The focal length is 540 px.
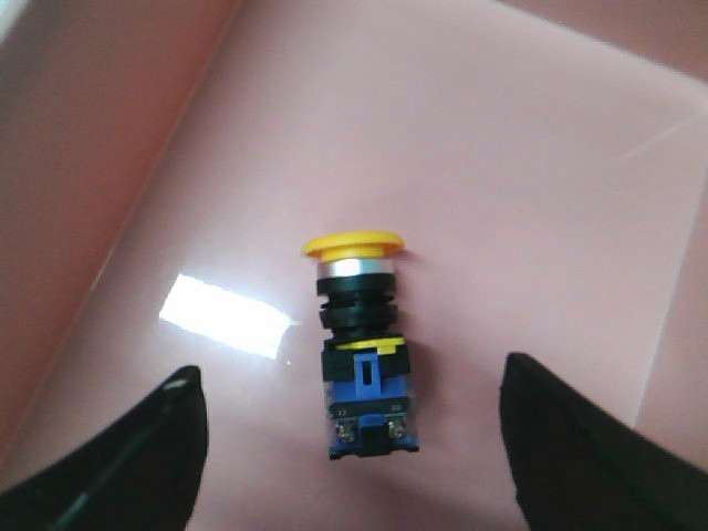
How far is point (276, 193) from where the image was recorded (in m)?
0.225

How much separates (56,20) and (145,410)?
109 millimetres

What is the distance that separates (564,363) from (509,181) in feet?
0.255

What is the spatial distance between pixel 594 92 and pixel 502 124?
1.77 inches

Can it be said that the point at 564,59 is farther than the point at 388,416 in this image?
Yes

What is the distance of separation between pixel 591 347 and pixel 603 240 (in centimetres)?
4.5

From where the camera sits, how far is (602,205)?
0.234m

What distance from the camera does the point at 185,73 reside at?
21.7 centimetres

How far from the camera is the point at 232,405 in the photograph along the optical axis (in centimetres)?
20.9

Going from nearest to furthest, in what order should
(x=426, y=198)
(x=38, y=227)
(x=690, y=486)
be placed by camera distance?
(x=690, y=486), (x=38, y=227), (x=426, y=198)

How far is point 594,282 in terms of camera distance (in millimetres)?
227

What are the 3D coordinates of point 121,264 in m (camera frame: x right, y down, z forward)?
(-0.090, 0.005, 0.215)

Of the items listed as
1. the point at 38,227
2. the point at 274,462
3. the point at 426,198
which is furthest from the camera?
the point at 426,198

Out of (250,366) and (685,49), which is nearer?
(250,366)

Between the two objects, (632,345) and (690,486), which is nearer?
(690,486)

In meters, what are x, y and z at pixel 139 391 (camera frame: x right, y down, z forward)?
(-0.080, 0.052, 0.208)

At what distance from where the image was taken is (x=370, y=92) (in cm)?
23.6

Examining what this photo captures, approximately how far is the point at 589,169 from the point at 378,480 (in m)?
0.156

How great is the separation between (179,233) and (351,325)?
8.5cm

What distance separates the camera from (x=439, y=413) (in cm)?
21.4

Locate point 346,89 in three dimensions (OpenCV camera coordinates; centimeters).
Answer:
(-0.2, -7.1, 23.5)

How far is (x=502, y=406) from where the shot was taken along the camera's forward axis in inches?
4.54

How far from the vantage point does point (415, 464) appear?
0.690 feet
